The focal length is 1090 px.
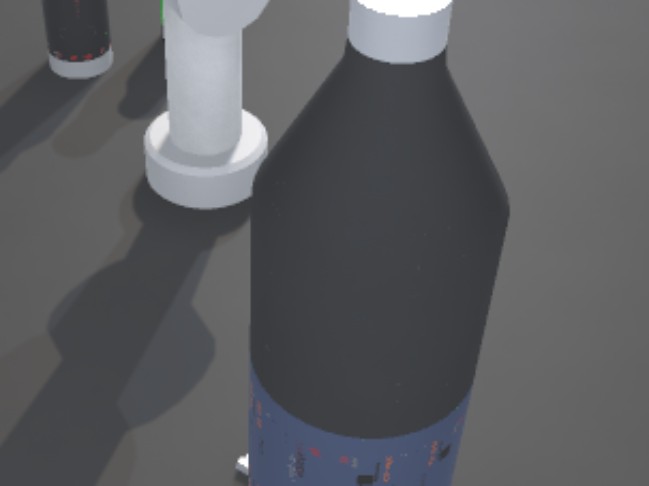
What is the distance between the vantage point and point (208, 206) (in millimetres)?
715

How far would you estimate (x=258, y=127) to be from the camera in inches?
28.87

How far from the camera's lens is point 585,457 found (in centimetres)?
58.8

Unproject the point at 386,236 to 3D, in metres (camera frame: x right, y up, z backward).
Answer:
(0.019, 0.002, -0.338)

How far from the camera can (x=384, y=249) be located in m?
0.339

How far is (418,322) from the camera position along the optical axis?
0.356 m

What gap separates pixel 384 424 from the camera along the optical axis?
0.390 m

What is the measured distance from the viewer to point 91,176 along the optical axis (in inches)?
29.16

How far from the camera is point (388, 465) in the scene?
406 mm

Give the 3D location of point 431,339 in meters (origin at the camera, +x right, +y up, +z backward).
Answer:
(0.035, -0.032, -0.365)

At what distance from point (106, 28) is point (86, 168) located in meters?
0.132

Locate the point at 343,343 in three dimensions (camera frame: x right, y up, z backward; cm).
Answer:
(0.6, -3.3, -36.3)

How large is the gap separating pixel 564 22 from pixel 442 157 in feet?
2.058

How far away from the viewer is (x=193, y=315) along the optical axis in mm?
648
